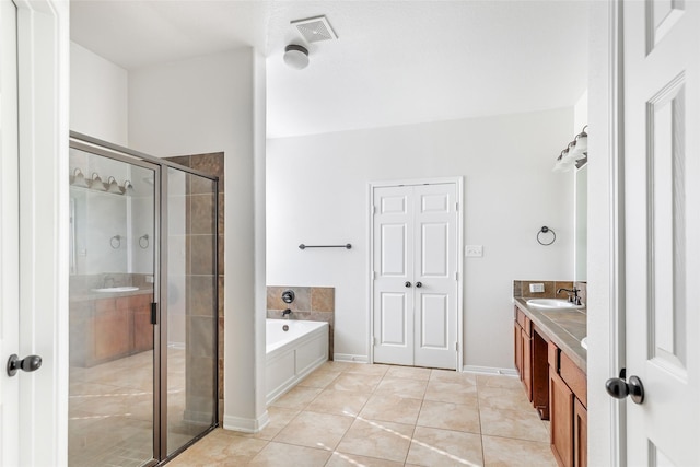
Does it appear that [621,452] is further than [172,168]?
No

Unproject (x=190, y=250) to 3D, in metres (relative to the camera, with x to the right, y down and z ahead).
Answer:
(-1.05, 0.12, 2.57)

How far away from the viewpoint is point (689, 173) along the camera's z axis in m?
0.78

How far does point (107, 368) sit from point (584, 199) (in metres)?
3.89

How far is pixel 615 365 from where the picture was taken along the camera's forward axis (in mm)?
1052

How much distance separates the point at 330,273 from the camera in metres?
4.48

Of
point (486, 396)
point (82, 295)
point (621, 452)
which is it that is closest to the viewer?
point (621, 452)

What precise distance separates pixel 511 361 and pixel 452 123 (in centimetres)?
253

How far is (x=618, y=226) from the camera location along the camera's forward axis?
1044 millimetres

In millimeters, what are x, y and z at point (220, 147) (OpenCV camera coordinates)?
(-909, -606, 2734)

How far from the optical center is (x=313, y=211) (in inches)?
180

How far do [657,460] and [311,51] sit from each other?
271 centimetres

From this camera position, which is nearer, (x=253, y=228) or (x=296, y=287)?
(x=253, y=228)

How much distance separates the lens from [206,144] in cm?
277

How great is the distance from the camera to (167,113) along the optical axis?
286cm

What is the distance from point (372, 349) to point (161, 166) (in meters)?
2.94

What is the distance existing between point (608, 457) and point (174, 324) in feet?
7.40

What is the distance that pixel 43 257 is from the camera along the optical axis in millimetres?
1369

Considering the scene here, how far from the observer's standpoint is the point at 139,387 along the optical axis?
219 cm

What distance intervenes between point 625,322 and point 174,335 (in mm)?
2327

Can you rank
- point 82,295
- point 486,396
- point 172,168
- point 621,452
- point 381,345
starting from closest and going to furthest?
point 621,452
point 82,295
point 172,168
point 486,396
point 381,345

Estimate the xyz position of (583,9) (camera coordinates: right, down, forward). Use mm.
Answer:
(1304, -1252, 2178)

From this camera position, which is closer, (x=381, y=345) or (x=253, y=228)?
(x=253, y=228)
